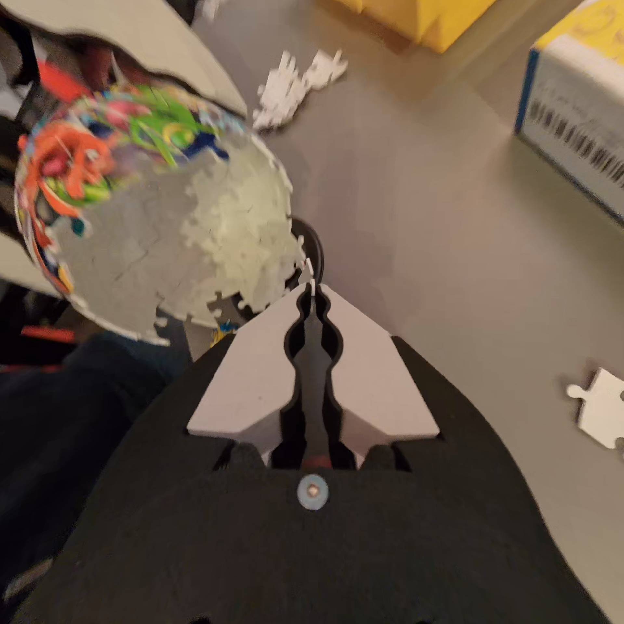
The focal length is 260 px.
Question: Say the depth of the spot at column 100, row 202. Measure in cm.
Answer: About 8.5 cm.

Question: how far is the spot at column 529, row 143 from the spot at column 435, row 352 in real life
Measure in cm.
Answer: Estimated: 12.2 cm.

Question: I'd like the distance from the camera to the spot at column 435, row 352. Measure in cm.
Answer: 14.5 cm or so.

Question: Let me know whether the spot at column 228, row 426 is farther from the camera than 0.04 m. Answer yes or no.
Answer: Yes

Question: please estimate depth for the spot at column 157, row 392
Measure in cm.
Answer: Roughly 25.9 cm from the viewpoint.

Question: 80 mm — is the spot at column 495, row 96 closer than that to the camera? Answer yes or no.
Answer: No

